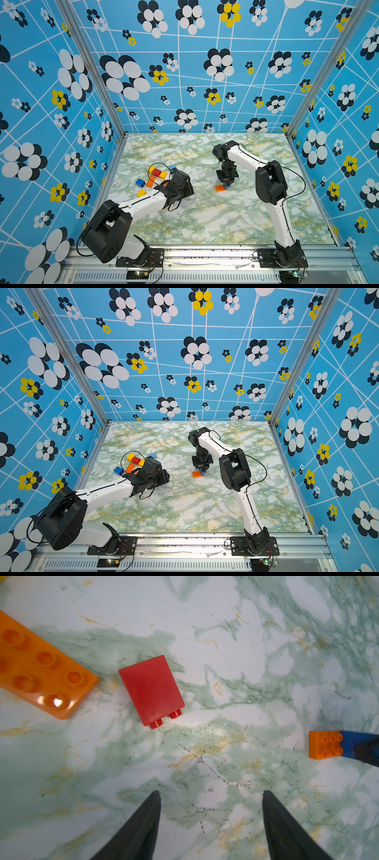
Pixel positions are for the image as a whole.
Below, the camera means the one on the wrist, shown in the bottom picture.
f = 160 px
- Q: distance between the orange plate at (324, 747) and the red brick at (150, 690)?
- The direct distance between the orange plate at (324, 747) and the red brick at (150, 690) works out to 20.9 centimetres.
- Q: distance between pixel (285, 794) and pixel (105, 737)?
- The direct distance between pixel (285, 794) and pixel (105, 737) works out to 19.0 centimetres.
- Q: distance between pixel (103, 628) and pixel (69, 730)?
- The direct distance between pixel (103, 628) and pixel (69, 730) works out to 6.9 centimetres.
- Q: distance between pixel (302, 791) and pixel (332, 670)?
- The direct distance between pixel (302, 791) and pixel (332, 670) works out to 15.8 centimetres.
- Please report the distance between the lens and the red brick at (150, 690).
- Seen from the camera, the red brick at (150, 690) lies at a depth of 11.4 centimetres.
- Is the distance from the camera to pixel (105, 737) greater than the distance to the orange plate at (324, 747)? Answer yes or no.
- no
